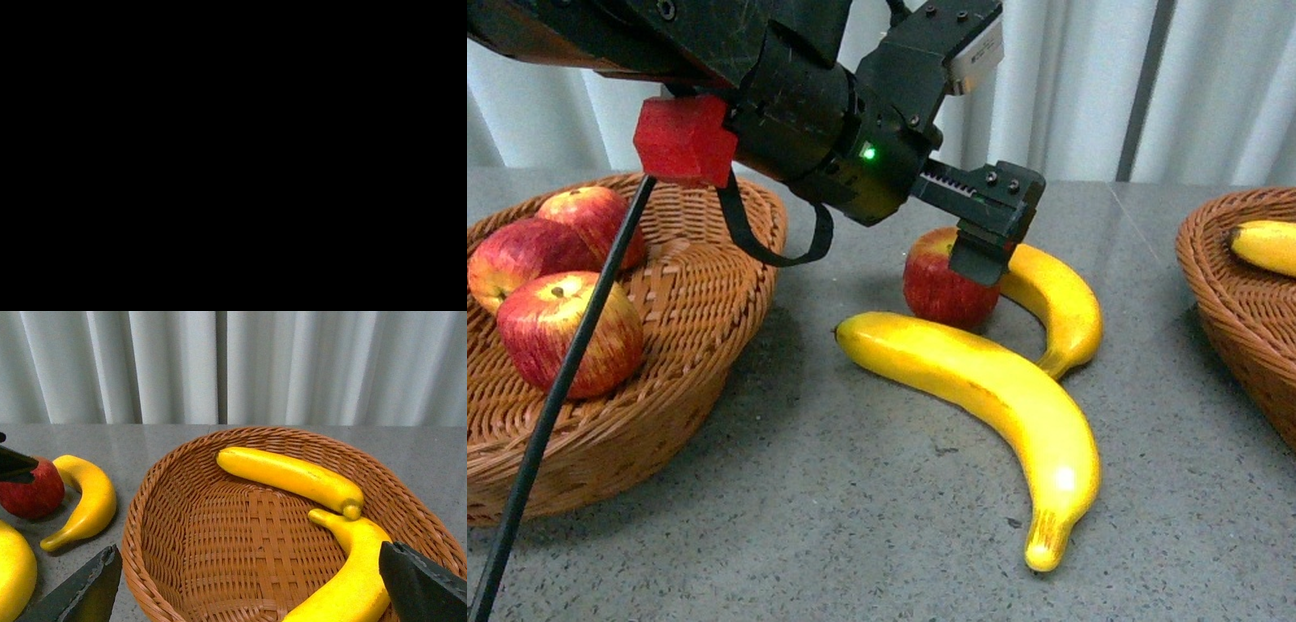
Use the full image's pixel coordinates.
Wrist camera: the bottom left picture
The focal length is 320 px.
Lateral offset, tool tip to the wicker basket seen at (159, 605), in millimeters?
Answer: 42 millimeters to the left.
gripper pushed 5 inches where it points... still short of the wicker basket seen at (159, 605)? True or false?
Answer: False.
